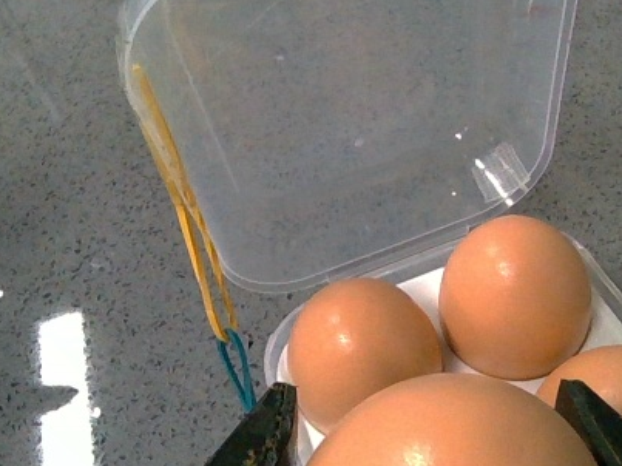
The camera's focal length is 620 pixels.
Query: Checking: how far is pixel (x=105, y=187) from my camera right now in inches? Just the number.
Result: 12.1
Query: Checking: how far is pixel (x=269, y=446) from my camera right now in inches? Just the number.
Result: 3.1
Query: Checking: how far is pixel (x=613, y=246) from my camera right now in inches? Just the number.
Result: 8.9
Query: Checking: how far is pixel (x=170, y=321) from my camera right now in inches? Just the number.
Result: 9.5
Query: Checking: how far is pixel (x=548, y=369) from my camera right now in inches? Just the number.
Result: 6.2
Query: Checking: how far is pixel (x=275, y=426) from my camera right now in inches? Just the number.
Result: 3.3
